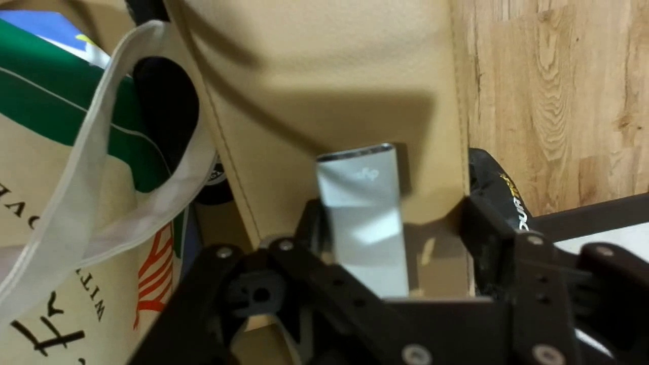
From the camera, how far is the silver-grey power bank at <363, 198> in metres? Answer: About 0.148 m
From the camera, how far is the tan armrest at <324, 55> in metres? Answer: About 0.132 m
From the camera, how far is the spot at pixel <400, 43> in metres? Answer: About 0.131 m
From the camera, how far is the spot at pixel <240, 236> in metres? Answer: About 0.418 m
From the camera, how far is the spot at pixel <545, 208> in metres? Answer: About 0.974 m
